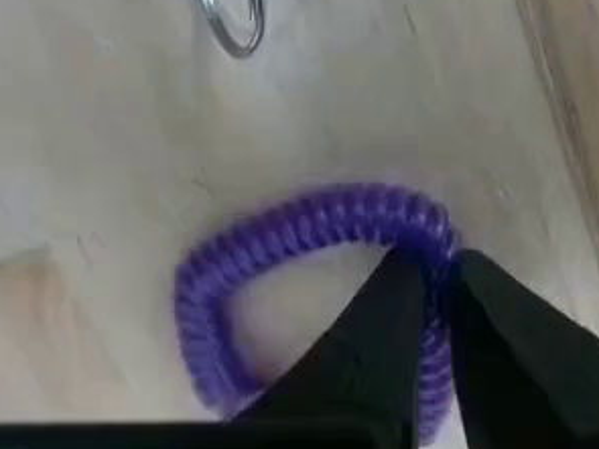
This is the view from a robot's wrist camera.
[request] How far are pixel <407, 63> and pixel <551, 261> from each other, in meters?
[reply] 0.039m
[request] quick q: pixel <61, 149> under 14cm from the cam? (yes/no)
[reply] yes
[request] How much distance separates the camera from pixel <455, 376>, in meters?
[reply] 0.097m
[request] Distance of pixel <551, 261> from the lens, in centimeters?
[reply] 10.1cm
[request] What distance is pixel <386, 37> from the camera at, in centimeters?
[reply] 9.2cm
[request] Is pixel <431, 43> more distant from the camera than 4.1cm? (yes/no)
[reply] yes
